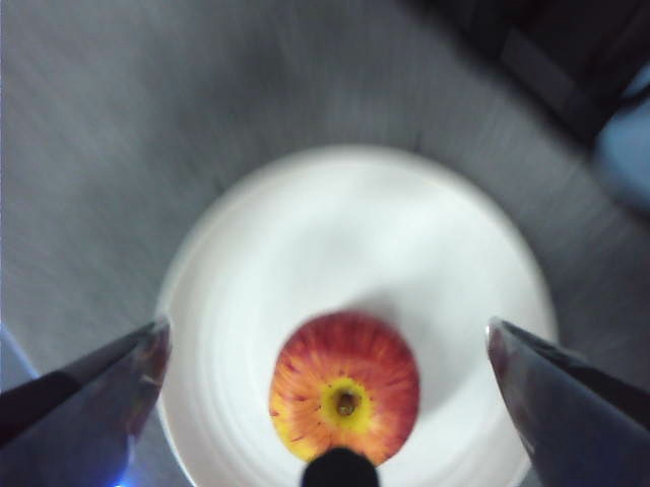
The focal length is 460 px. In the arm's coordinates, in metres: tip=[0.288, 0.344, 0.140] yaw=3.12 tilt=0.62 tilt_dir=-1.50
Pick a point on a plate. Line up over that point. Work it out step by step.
Plate: pixel (305, 254)
Going straight down, the gripper lands at: (339, 338)
Offset right in the picture ~ -0.021 m
Offset up in the picture ~ 0.049 m
Picture right, in the arm's axes = (cos(yaw), sin(yaw)) = (cos(3.12), sin(3.12)) = (-1.000, 0.022)
Picture up, in the arm's axes = (-sin(yaw), cos(yaw)) = (-0.022, -1.000)
Move = offset right * picture right + offset up * picture up = -0.021 * (-1.000, 0.022) + 0.049 * (-0.022, -1.000) = (0.020, -0.049) m
New position = tip + move = (0.288, 0.344) + (0.020, -0.049) = (0.308, 0.295) m
Length of the move = sqrt(0.020**2 + (-0.049)**2) = 0.053 m
Lined up before the move (within 0.02 m)? 0.053 >= 0.02, so no
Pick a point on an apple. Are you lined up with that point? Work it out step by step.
Apple: pixel (345, 396)
Going straight down, the gripper lands at: (339, 338)
Offset right in the picture ~ 0.002 m
Offset up in the picture ~ -0.022 m
Picture right, in the arm's axes = (cos(yaw), sin(yaw)) = (cos(3.12), sin(3.12)) = (-1.000, 0.022)
Picture up, in the arm's axes = (-sin(yaw), cos(yaw)) = (-0.022, -1.000)
Move = offset right * picture right + offset up * picture up = 0.002 * (-1.000, 0.022) + (-0.022) * (-0.022, -1.000) = (-0.002, 0.022) m
New position = tip + move = (0.288, 0.344) + (-0.002, 0.022) = (0.286, 0.366) m
Length of the move = sqrt((-0.002)**2 + 0.022**2) = 0.022 m
Lined up (within 0.02 m)? 0.022 >= 0.02, so no
